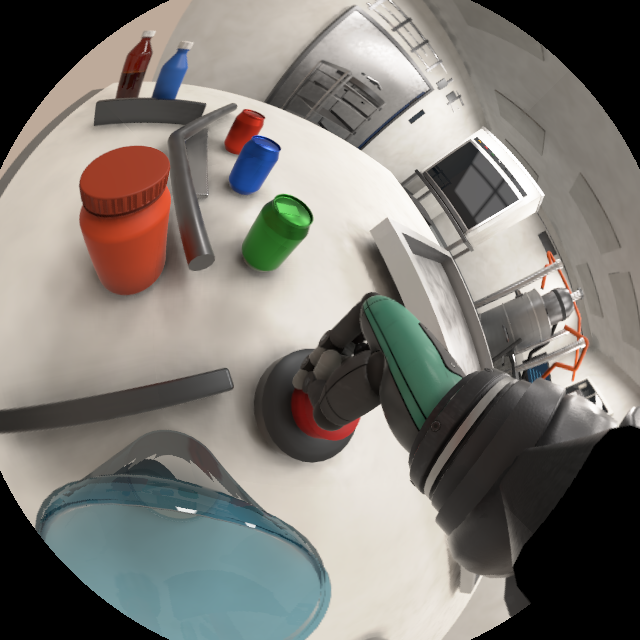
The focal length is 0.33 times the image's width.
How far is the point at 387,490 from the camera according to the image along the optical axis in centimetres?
22.9

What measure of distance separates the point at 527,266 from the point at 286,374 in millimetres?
6700

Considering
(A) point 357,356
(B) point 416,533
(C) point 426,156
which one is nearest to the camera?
(A) point 357,356

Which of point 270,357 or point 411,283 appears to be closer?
point 270,357

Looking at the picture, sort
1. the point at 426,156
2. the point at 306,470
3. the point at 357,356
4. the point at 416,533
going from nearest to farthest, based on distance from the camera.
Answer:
the point at 357,356 < the point at 306,470 < the point at 416,533 < the point at 426,156

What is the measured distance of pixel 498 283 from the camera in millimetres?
4379

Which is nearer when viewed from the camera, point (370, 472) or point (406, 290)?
point (370, 472)

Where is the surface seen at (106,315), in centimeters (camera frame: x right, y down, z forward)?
(-18.7, -0.4, 12.0)

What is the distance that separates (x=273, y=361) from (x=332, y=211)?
1.083 ft

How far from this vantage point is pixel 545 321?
61.44 inches

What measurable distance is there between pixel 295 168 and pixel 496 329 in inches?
116.49

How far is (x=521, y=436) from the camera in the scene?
2.9 cm

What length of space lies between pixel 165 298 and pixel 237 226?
0.133 meters

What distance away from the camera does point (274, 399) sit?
0.551 feet

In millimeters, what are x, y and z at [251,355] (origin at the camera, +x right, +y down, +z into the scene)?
(-67, 35, 198)

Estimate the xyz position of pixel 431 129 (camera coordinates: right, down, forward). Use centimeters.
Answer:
(255.3, -436.3, 300.0)

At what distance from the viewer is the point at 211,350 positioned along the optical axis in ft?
0.576

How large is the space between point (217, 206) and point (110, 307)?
0.183 meters

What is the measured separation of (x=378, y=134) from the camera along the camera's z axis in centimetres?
302.4

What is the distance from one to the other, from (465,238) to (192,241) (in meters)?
3.159

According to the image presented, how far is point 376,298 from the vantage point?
5.11 inches

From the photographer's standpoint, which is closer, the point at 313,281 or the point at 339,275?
the point at 313,281

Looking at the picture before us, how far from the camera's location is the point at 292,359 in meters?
0.195
